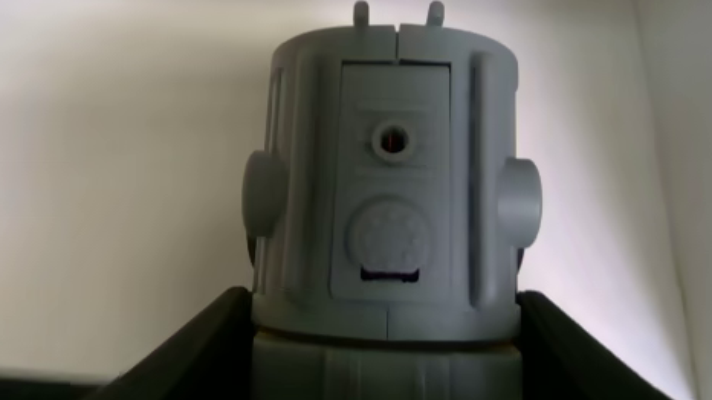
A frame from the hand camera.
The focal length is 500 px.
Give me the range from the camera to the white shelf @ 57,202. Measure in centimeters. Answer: 15.4 centimeters.
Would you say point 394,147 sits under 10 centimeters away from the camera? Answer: Yep.
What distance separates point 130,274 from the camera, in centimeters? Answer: 14.7 centimeters.
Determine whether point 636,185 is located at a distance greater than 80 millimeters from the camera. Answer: Yep.
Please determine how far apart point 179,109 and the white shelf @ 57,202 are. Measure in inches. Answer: 1.9 inches.
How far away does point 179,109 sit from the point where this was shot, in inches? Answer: 6.5 inches.
